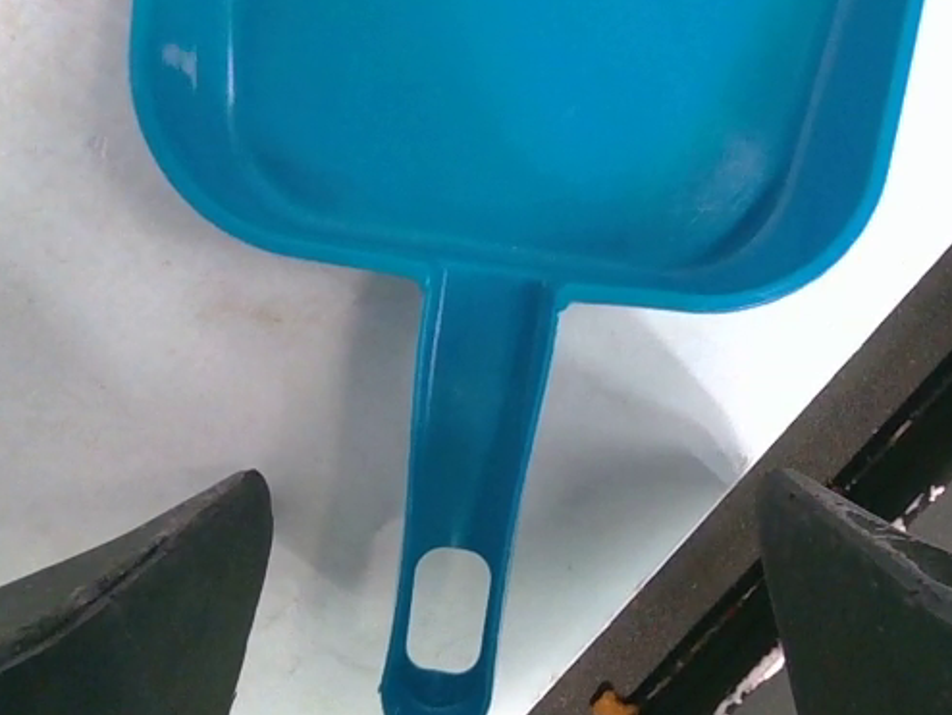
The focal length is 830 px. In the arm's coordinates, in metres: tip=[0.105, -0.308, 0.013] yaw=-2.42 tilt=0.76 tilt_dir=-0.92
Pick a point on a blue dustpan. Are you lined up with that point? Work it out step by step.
Blue dustpan: at (538, 120)
Spot straight below the gripper: (514, 493)
Gap right in the picture: about 0.005 m
Gap up in the picture: about 0.066 m
Picture right, in the arm's axes = (cos(yaw), sin(yaw)) = (cos(-2.42), sin(-2.42)) = (-0.751, -0.661)
Picture up, in the arm's axes = (-sin(yaw), cos(yaw)) = (0.661, -0.751)
Move = gap right * picture right + gap up * picture up = 0.005 * (-0.751, -0.661) + 0.066 * (0.661, -0.751) = (0.040, -0.053) m
Target = tip + move = (0.105, -0.308) + (0.040, -0.053) = (0.145, -0.361) m
Distance to move = sqrt(0.040^2 + (-0.053)^2) = 0.066 m
Lined up (within 0.02 m)? 0.066 >= 0.02, so no
